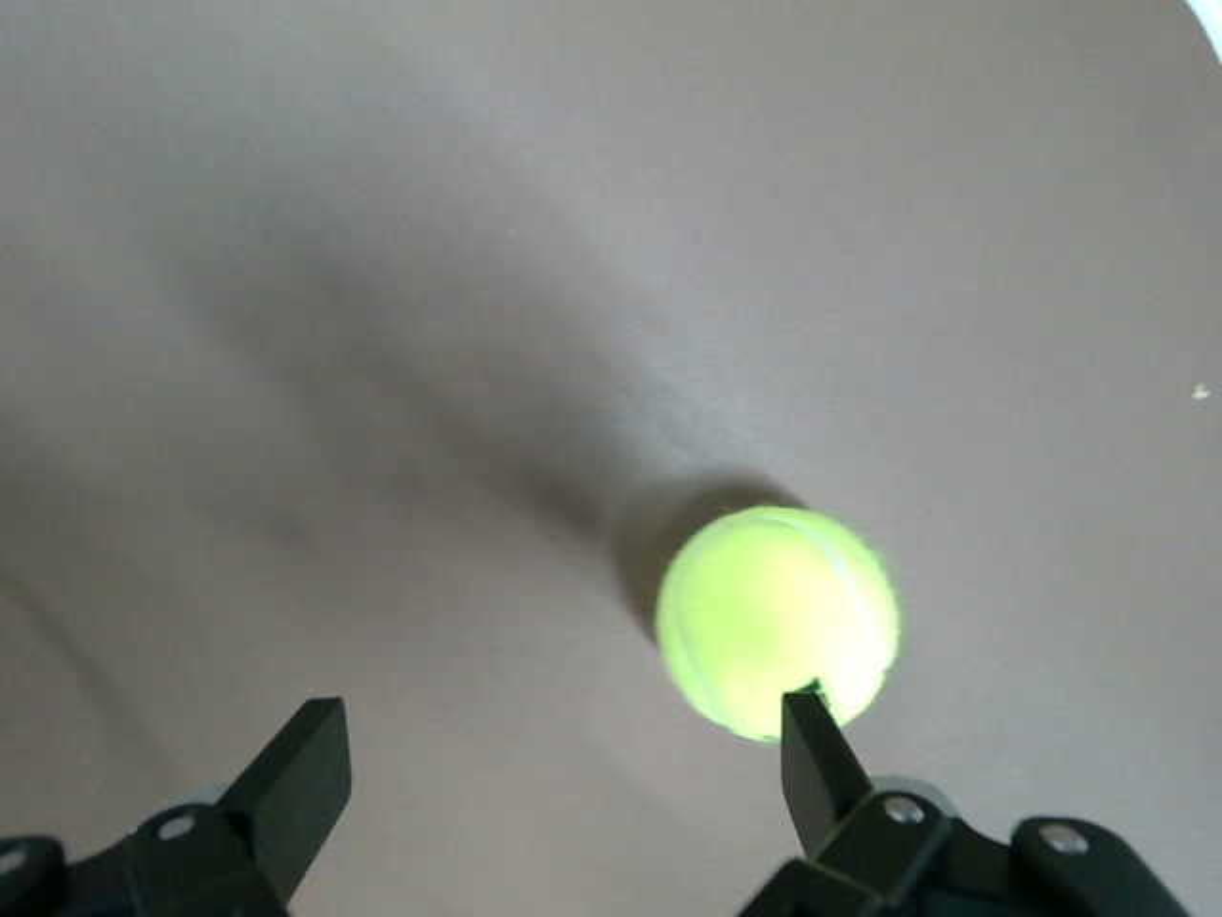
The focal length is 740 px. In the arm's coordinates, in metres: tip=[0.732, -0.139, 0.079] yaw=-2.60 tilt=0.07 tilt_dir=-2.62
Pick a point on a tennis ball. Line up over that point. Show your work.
Tennis ball: at (778, 621)
Where the gripper would land: (562, 623)
Error right in the image ≈ 0.052 m
Error up in the image ≈ 0.017 m
Image right, in the arm's axes = (cos(yaw), sin(yaw)) = (cos(-2.60), sin(-2.60)) = (-0.857, -0.516)
Image up, in the arm's axes = (-sin(yaw), cos(yaw)) = (0.516, -0.857)
Move = error right × image right + error up × image up = 0.052 × (-0.857, -0.516) + 0.017 × (0.516, -0.857) = (-0.036, -0.041) m
New position = tip + move = (0.732, -0.139) + (-0.036, -0.041) = (0.696, -0.180) m
Distance to move = √((-0.036)² + (-0.041)²) = 0.055 m
Lined up to begin with (within 0.02 m)? 0.055 ≥ 0.02, so no
